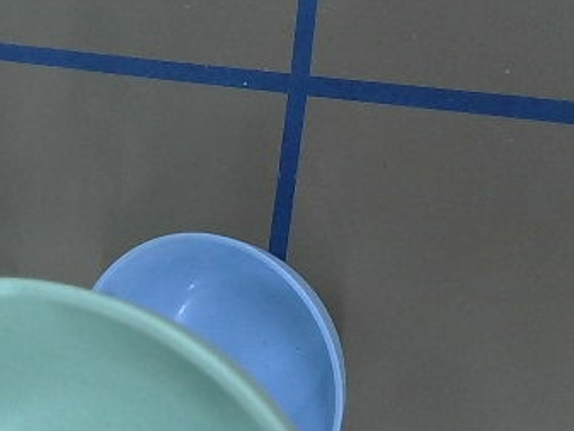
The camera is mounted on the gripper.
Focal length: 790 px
Prompt: Give a pixel on the blue bowl, and its distance along the optical axis in centimeters.
Response: [241, 331], 35.2 centimeters

